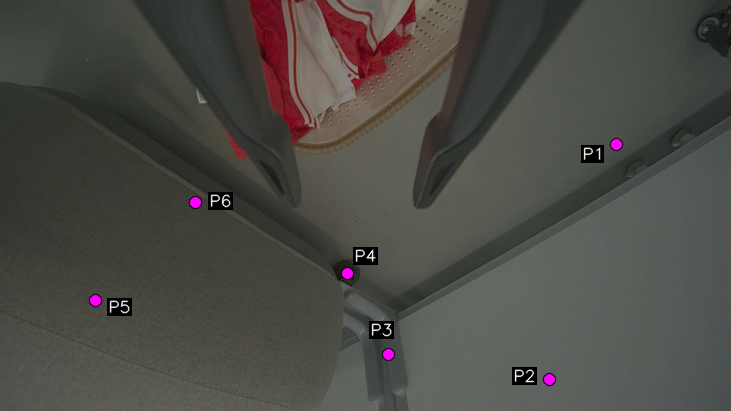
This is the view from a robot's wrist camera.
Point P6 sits 37.3 cm from the camera.
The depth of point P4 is 62.3 cm.
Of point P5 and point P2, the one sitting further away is point P2.
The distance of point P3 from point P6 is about 49.7 cm.
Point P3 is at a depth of 62.0 cm.
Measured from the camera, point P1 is 49.5 cm away.
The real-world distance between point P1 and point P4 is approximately 58.2 cm.
